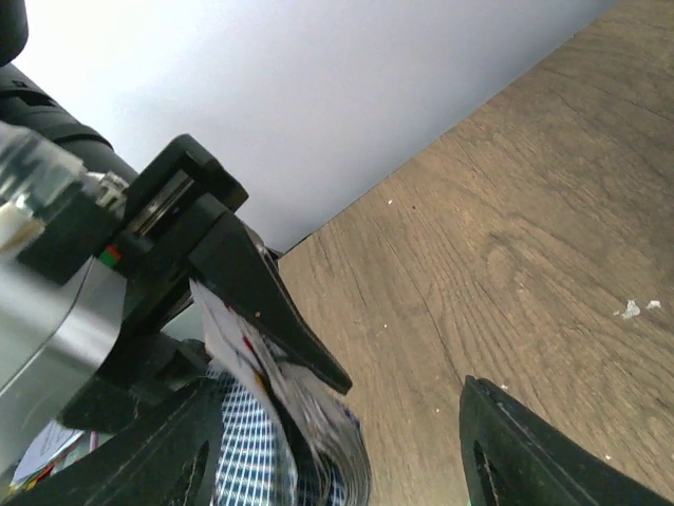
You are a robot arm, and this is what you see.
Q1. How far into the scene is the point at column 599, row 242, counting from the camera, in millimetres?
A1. 360 millimetres

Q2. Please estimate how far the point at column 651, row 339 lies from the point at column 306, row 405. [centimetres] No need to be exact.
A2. 30 centimetres

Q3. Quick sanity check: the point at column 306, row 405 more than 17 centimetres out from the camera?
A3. no

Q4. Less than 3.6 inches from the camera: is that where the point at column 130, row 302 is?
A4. no

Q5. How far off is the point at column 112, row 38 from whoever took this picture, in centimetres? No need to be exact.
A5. 49 centimetres

